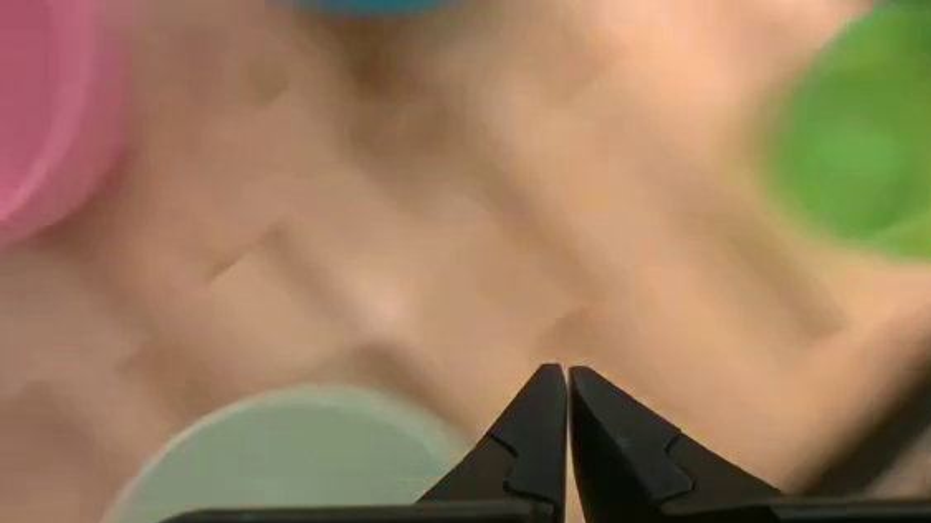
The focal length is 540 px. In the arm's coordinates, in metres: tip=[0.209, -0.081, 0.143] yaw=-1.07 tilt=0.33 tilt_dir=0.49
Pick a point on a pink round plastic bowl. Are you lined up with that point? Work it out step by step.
Pink round plastic bowl: at (60, 96)
Spot straight below the gripper: (548, 324)
Gap right in the image ≈ -0.225 m
Gap up in the image ≈ 0.104 m
Image right, in the arm's axes = (cos(yaw), sin(yaw)) = (cos(-1.07), sin(-1.07)) = (0.480, -0.877)
Image up, in the arm's axes = (-sin(yaw), cos(yaw)) = (0.877, 0.480)
Move = gap right × image right + gap up × image up = -0.225 × (0.480, -0.877) + 0.104 × (0.877, 0.480) = (-0.017, 0.247) m
Target = tip + move = (0.209, -0.081) + (-0.017, 0.247) = (0.192, 0.166) m
Distance to move = √((-0.017)² + 0.247²) = 0.248 m
Lined up (within 0.02 m)? 0.248 ≥ 0.02, so no
